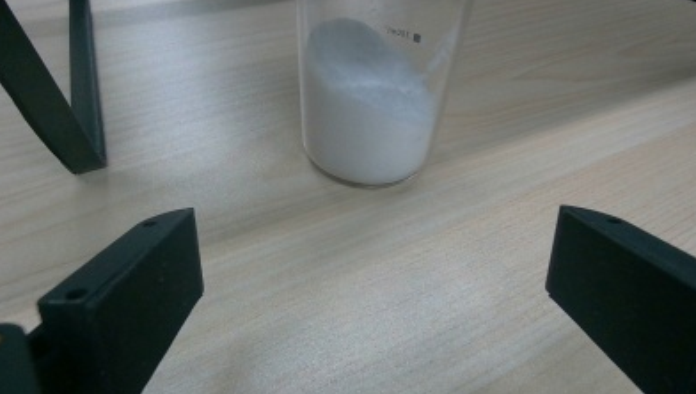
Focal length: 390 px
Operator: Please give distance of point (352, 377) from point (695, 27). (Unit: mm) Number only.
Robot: 429
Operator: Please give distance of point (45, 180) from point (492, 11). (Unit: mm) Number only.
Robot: 354
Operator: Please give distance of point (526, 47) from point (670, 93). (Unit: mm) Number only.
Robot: 100
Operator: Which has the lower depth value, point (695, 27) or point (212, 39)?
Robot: point (212, 39)
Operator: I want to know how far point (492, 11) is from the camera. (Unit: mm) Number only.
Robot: 341
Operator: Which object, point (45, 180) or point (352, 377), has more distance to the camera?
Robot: point (45, 180)
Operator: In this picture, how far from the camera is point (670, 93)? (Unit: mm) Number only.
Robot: 264
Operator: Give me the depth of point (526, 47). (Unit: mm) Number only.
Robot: 299
